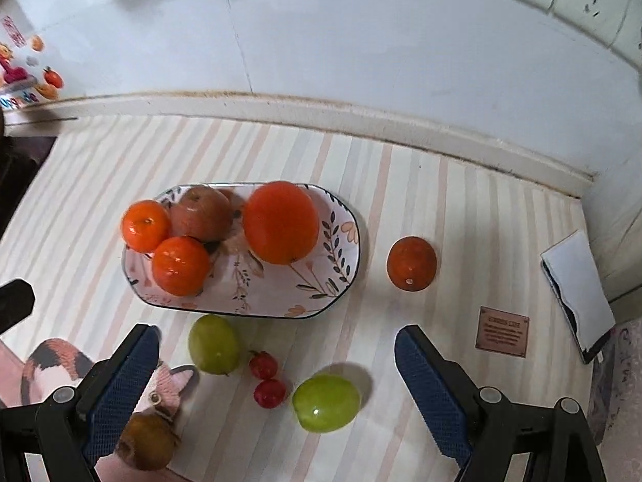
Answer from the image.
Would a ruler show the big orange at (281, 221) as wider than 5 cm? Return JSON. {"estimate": true}
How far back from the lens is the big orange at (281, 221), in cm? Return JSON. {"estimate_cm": 29.8}
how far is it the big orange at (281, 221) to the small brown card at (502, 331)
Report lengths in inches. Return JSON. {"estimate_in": 11.0}
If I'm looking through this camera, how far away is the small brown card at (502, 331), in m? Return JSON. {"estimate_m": 0.284}
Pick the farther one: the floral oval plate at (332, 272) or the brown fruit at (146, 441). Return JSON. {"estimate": "floral oval plate"}
